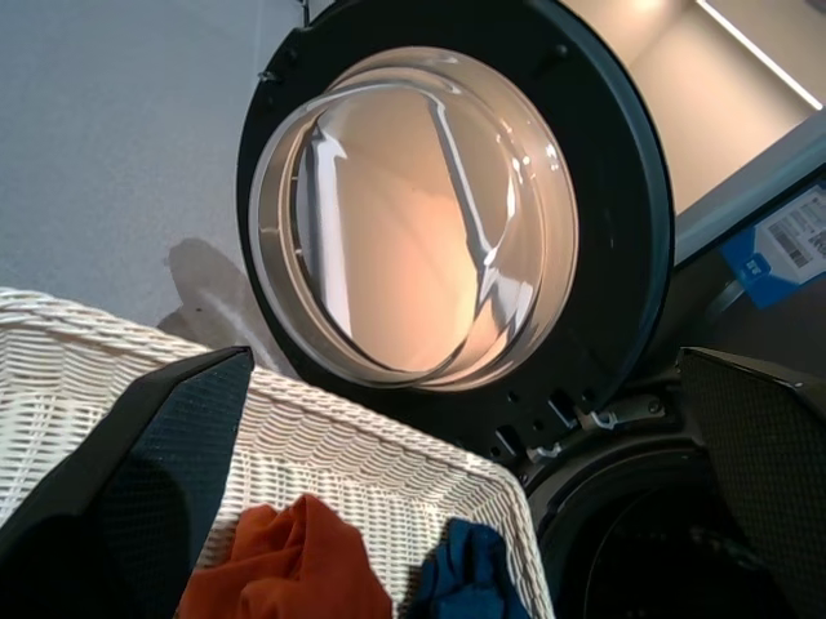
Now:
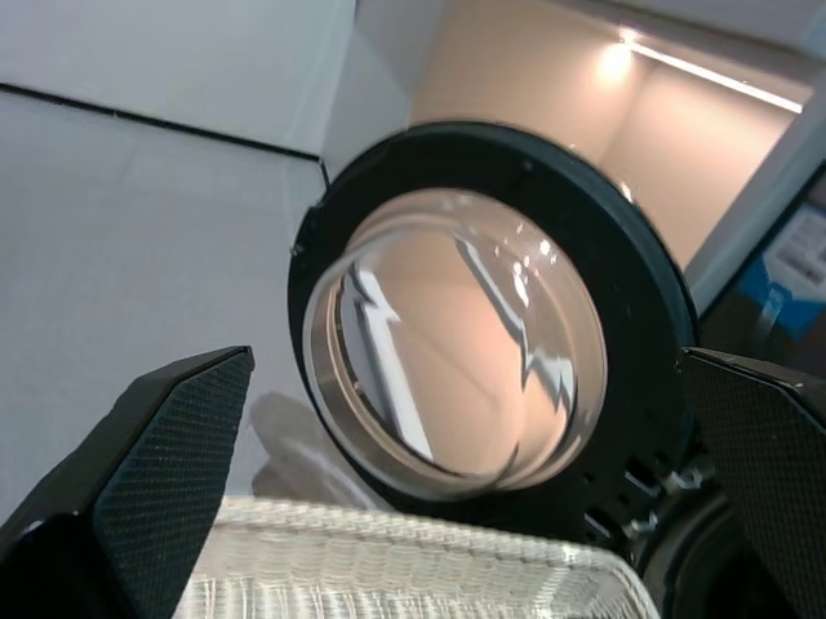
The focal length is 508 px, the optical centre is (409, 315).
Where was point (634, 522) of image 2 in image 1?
[540, 447]
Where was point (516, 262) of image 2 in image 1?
[516, 157]
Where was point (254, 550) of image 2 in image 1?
hidden
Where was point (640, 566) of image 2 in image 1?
[530, 487]
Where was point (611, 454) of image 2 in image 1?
[541, 380]
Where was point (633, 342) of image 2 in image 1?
[604, 275]
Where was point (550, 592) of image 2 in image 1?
[442, 491]
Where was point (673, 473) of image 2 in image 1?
[592, 412]
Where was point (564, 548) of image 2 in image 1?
[468, 456]
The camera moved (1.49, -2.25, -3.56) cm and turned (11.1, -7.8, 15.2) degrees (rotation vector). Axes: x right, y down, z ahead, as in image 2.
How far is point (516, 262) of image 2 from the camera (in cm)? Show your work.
Match in image 1: (516, 157)
Lens distortion: small
Corrected for the turn = (516, 157) rotated by (-11.1, 7.8, -15.2) degrees = (551, 225)
Disparity in y = 225 - 262 = -37 px
Pixels from centre = 225 - 315 = -90 px
Depth = (focal length * move down - pixels from centre * move ahead) / disparity = (508 * (-2.25) - (-90) * (-3.56)) / (-37) = (-1143 - 320.4) / (-37) = -1463.4 / (-37) = 39.6 cm
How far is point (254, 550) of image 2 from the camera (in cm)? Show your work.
Match in image 1: hidden, so can't triangulate
Depth by eye ~ 31.0 cm
